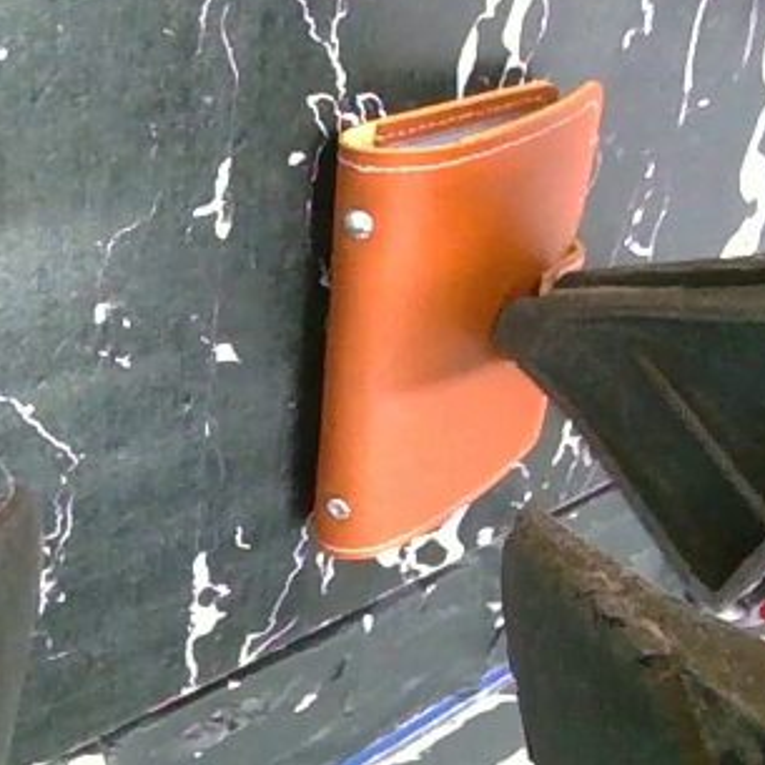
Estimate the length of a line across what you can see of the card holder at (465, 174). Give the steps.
Actual size ≈ 10.5 cm
Opposite edges: (443, 520), (471, 99)
Size in the image = √((471 - 443)² + (520 - 99)²) = 422 px
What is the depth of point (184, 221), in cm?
20.6
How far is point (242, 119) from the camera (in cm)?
20.4
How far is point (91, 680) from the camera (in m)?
0.249
